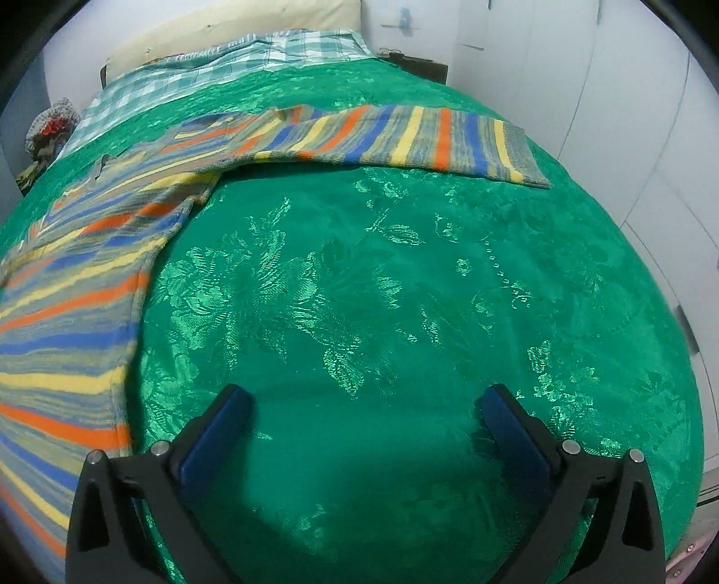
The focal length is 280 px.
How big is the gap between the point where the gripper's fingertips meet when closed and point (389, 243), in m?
0.071

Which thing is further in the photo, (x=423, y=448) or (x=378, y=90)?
(x=378, y=90)

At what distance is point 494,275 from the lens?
130 millimetres

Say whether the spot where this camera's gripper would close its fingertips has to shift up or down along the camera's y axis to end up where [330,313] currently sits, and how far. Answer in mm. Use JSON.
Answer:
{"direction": "up", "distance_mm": 33}

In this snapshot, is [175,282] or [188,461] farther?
[175,282]

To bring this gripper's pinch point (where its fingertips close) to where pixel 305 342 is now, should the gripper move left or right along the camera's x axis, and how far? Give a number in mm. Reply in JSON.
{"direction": "left", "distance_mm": 24}

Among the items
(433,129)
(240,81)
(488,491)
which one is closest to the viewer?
(488,491)

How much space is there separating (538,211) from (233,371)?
0.665 feet

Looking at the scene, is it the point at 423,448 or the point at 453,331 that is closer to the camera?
the point at 423,448

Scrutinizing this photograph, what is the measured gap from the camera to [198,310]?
0.117m

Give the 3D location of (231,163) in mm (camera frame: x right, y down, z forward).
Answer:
(-98, -106, 171)

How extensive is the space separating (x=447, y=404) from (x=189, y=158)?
0.293m

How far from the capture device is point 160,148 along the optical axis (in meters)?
0.240

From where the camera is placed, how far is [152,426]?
3.31 inches

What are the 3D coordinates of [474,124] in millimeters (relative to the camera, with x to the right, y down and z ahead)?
(106, -173, 209)

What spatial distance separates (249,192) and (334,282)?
0.334 feet

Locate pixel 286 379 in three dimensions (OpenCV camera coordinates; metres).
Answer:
(-0.029, 0.028, 0.101)

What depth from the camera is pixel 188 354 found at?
0.104 metres

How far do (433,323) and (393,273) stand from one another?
3.1 cm

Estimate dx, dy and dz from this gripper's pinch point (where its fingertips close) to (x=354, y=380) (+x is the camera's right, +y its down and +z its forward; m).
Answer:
(-0.004, -0.009, -0.027)

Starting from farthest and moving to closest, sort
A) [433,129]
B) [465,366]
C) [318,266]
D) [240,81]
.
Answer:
[240,81], [433,129], [318,266], [465,366]

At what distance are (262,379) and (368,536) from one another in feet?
0.231

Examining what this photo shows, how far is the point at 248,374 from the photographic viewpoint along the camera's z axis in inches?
3.98

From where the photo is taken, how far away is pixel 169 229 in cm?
14.2

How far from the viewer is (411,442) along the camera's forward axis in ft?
0.293

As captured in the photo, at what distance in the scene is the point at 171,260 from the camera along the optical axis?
0.133 metres

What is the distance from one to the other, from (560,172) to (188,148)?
0.378 metres
